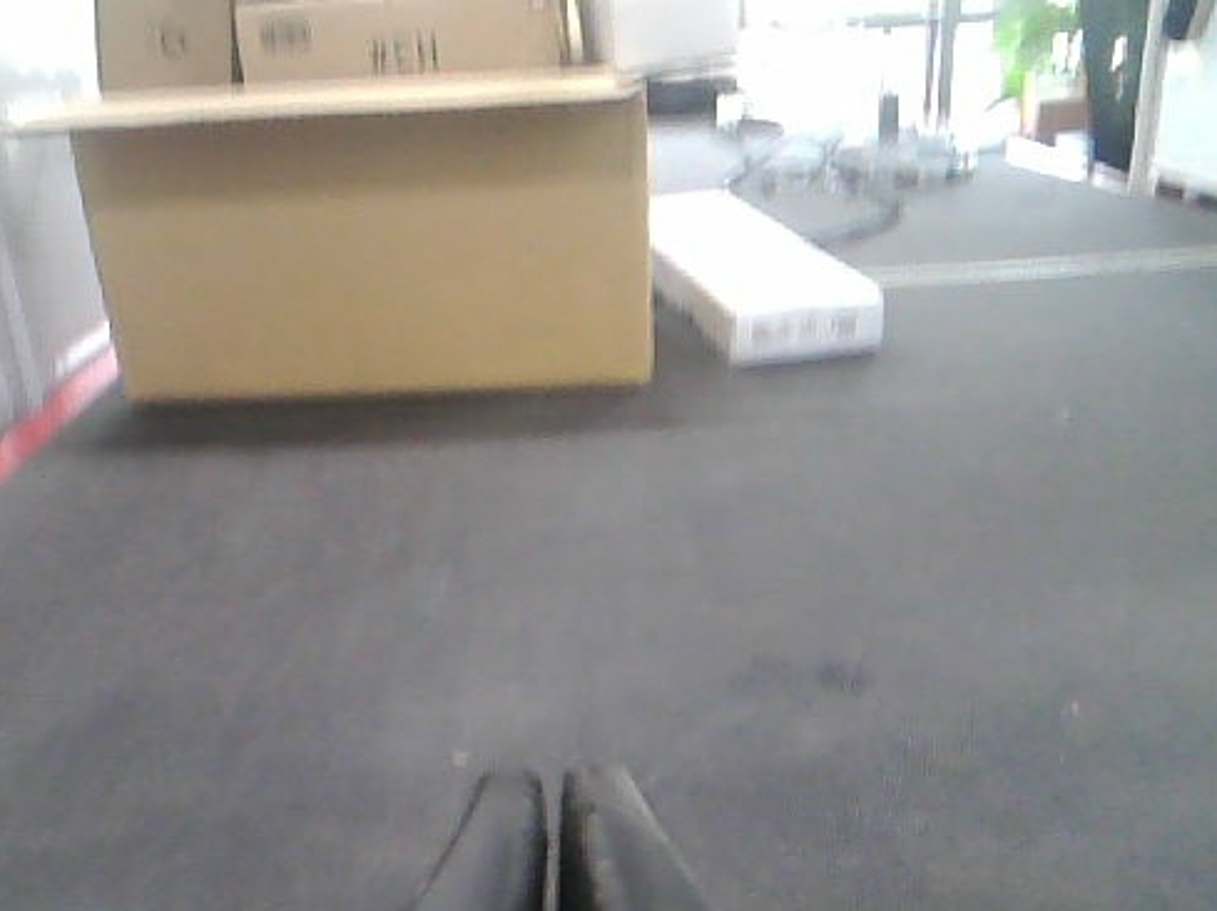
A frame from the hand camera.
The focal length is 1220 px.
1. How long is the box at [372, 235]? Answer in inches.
roughly 17.5 inches
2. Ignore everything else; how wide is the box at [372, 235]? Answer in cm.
roughly 25.7 centimetres
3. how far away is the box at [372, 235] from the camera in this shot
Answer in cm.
roughly 99.7 centimetres
